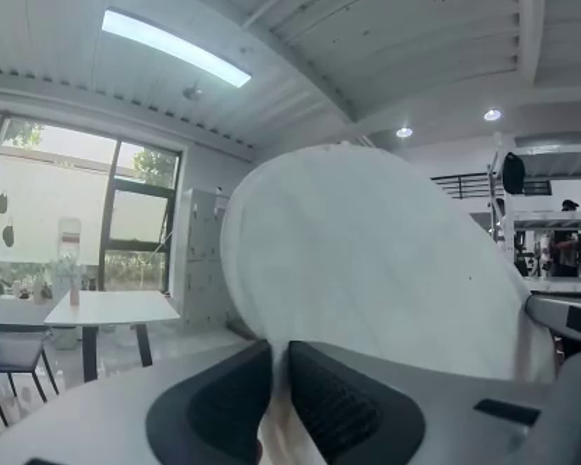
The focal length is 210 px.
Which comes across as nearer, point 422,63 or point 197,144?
point 422,63

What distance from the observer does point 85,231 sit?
2144 millimetres

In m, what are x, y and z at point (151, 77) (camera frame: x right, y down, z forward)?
(-1.556, -1.777, 1.816)

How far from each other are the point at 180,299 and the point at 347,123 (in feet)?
10.387

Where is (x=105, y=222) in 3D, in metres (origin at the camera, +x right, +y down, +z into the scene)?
(-2.548, -0.142, 2.349)

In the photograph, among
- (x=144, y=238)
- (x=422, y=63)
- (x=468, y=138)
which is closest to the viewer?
(x=422, y=63)

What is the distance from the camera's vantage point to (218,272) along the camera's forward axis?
9.457 ft

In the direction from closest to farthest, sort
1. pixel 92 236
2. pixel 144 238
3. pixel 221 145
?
1. pixel 92 236
2. pixel 144 238
3. pixel 221 145

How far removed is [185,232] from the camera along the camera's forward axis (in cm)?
261.0

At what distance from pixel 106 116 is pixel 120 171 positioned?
791 millimetres

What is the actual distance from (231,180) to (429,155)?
24.835 feet

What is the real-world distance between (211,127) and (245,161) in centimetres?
92.4

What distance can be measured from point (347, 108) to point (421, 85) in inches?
35.69

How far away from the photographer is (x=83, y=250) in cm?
211.4

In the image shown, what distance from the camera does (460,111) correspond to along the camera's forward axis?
199.2 cm

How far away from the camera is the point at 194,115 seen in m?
2.666

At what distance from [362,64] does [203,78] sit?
67.38 inches

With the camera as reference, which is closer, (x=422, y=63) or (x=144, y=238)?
(x=422, y=63)

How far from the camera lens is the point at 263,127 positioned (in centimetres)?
307.2

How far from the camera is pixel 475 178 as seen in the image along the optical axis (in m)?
6.110

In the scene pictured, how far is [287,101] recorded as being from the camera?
2.434 m

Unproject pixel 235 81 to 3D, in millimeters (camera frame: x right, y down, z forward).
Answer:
(-477, -1344, 1619)

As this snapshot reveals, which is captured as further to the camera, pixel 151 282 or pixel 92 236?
pixel 151 282
